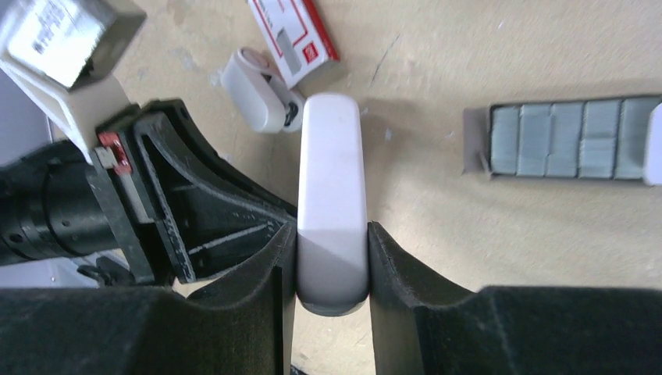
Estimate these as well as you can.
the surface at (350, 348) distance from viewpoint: 28 centimetres.
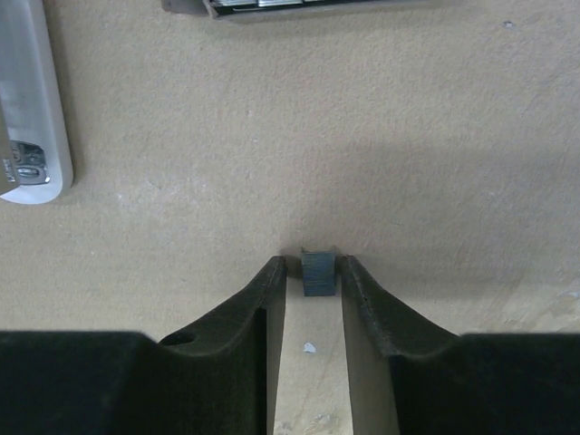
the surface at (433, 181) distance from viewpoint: 14 centimetres.
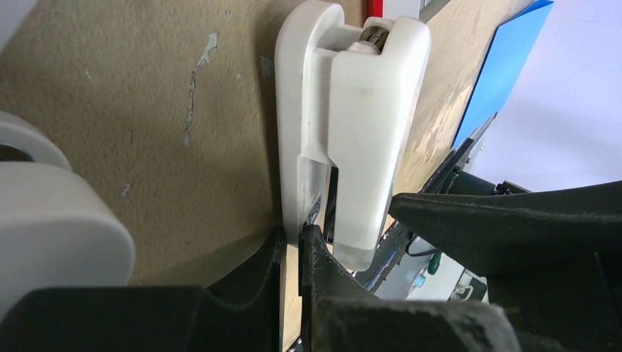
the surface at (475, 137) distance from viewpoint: 55 centimetres.
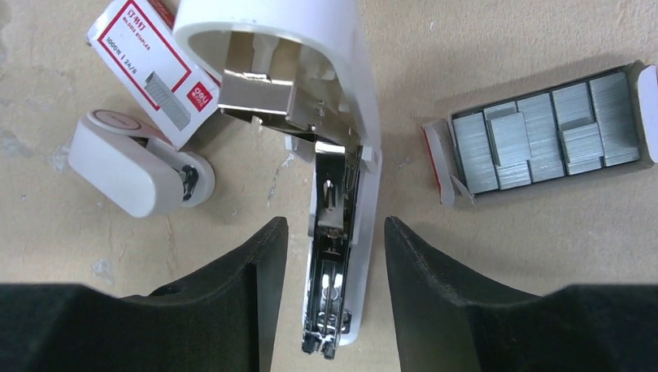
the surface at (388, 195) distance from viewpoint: 16 centimetres.
